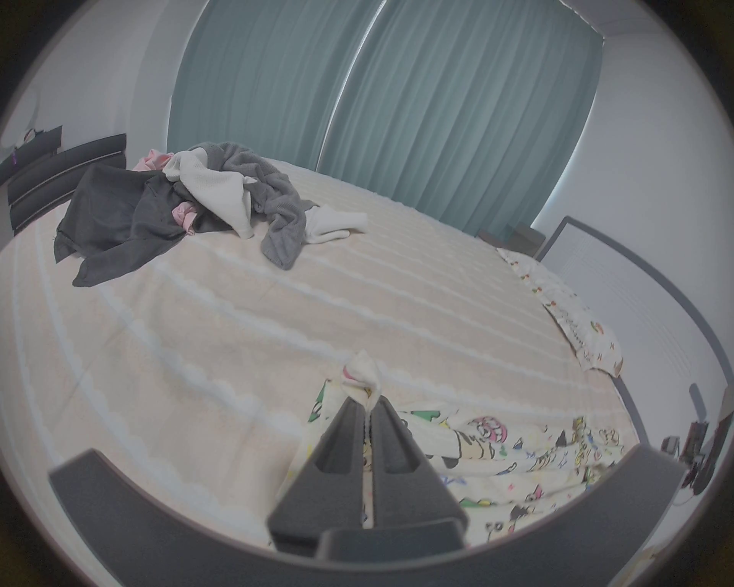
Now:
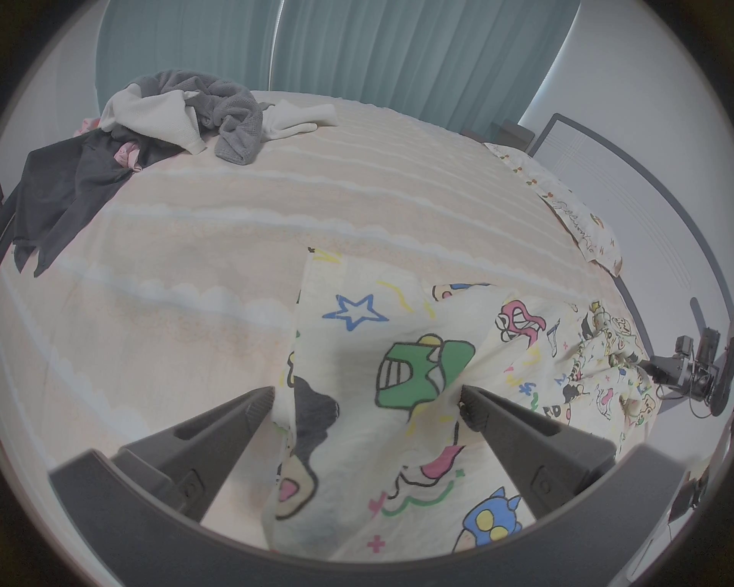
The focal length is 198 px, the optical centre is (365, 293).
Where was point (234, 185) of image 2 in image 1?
[273, 292]
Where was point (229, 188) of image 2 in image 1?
[269, 295]
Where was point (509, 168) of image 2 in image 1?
[517, 275]
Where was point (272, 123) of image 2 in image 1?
[312, 227]
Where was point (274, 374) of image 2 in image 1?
[282, 467]
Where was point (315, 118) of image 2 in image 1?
[349, 226]
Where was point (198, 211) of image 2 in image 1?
[241, 312]
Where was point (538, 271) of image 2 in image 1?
[520, 396]
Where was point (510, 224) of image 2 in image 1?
[503, 348]
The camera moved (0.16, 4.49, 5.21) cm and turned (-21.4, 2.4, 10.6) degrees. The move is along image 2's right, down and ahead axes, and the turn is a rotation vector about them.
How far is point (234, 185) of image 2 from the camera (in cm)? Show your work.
In image 1: (273, 292)
Lens distortion: too large to triangulate
Estimated depth ≈ 15.6 cm
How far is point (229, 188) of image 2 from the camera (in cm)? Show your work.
In image 1: (269, 295)
Lens distortion: too large to triangulate
Estimated depth ≈ 15.3 cm
